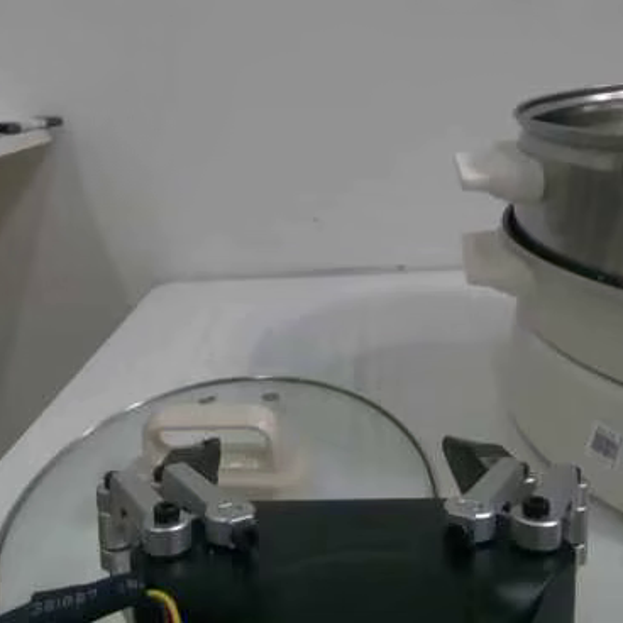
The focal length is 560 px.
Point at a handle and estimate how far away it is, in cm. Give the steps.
Location: (500, 171)
Edge pixels: (457, 171), (542, 171)
Size in the image = 542 - 457 = 85 px
Actual size ≈ 4.9 cm
Depth = focal length × actual size / size in the image = 560 × 4.9 / 85 = 32.3 cm
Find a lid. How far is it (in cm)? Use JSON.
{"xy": [283, 449], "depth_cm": 36.1}
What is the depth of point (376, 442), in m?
0.41
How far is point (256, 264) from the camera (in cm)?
72.7
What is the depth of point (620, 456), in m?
0.31
